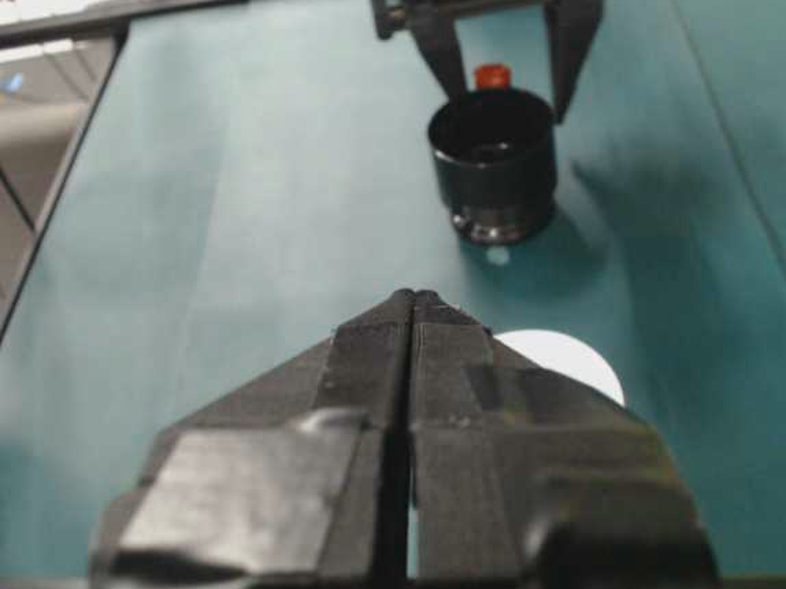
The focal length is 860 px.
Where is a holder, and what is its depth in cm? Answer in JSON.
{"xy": [493, 165], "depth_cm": 45.3}
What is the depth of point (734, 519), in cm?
37.0
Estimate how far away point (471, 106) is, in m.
0.497
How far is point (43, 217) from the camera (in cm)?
59.6
